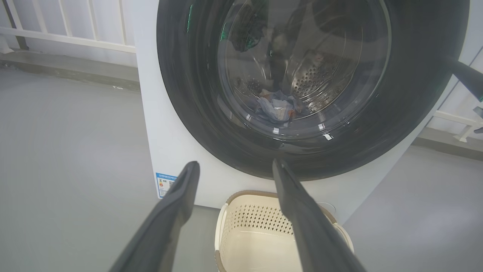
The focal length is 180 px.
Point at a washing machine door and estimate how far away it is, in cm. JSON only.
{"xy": [181, 75], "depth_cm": 32.2}
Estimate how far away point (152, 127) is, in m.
0.423
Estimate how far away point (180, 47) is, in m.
0.294
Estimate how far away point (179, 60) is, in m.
0.305
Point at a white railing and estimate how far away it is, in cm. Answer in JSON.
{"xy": [68, 30], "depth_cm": 99.9}
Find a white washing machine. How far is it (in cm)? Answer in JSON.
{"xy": [150, 113], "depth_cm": 40.2}
